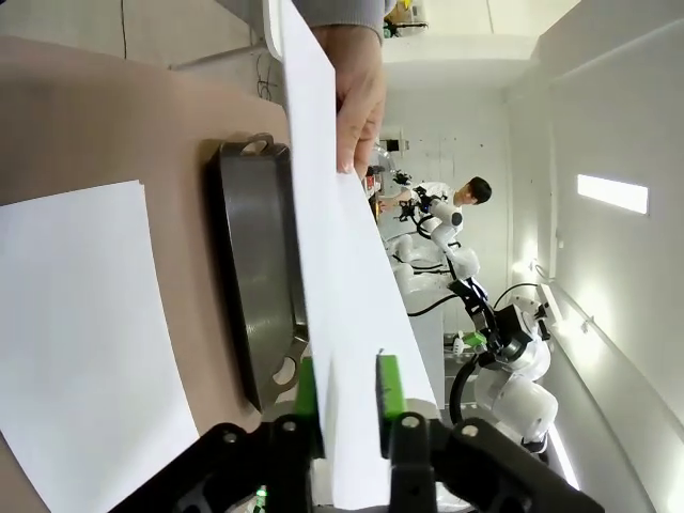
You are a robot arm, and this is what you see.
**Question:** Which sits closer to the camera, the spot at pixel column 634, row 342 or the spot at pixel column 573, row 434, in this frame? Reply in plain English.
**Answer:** I'd say the spot at pixel column 634, row 342.

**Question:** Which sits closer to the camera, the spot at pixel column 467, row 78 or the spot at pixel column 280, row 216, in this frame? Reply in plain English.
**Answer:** I'd say the spot at pixel column 280, row 216.

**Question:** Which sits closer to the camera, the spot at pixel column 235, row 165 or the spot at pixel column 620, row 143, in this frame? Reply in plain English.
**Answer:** I'd say the spot at pixel column 235, row 165.

